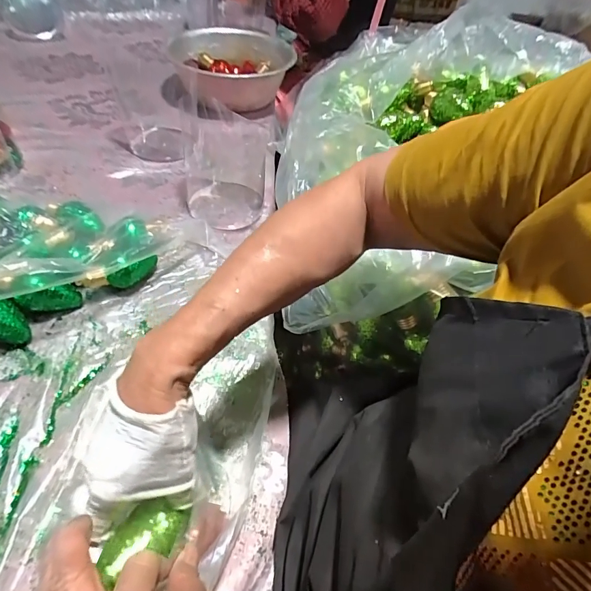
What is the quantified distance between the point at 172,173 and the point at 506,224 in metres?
0.62

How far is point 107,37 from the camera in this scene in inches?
43.65

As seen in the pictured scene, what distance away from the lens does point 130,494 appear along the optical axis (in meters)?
0.24

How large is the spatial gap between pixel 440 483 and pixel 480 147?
6.88 inches

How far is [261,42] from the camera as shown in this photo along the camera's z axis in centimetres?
92.8

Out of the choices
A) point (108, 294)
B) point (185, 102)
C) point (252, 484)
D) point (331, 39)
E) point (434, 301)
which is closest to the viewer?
point (252, 484)

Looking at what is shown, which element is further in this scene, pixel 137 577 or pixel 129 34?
pixel 129 34

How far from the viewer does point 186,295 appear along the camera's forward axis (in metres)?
0.52

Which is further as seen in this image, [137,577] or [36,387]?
[36,387]

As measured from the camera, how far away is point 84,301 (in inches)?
19.61

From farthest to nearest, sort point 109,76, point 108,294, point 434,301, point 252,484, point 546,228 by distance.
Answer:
1. point 109,76
2. point 108,294
3. point 434,301
4. point 252,484
5. point 546,228

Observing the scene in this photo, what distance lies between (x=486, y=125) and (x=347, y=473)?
0.786 ft

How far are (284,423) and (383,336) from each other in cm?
15.5

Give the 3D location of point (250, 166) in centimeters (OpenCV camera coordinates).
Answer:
(-8.2, -23.5, 69.7)

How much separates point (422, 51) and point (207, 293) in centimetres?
55.9

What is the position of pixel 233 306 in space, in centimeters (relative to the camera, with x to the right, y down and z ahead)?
(-4.1, 0.7, 25.5)

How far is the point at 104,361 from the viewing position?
0.45 m

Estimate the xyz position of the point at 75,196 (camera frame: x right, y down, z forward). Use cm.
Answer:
(-36.6, -16.5, 63.9)

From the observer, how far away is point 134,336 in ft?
1.55

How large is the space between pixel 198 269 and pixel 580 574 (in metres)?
0.51

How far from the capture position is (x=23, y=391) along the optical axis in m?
0.42

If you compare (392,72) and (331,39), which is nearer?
(392,72)

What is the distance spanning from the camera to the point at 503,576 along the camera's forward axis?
13.4 centimetres
